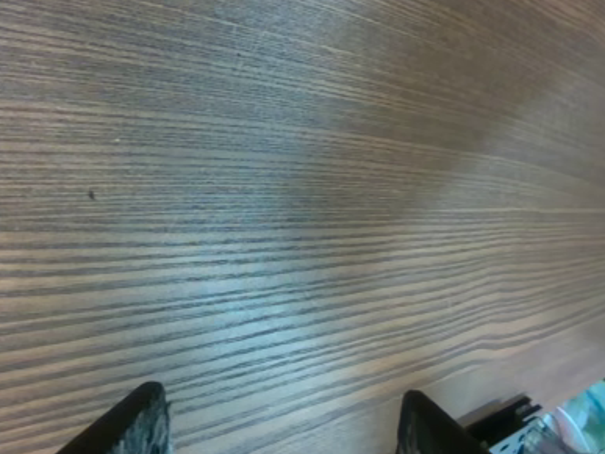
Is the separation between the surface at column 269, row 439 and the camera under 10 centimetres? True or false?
false

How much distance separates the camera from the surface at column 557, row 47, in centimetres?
31.3 centimetres

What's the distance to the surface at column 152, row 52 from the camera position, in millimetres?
164 millimetres

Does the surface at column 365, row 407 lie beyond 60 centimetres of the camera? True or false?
false

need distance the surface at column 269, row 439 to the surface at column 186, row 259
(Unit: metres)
0.143 metres

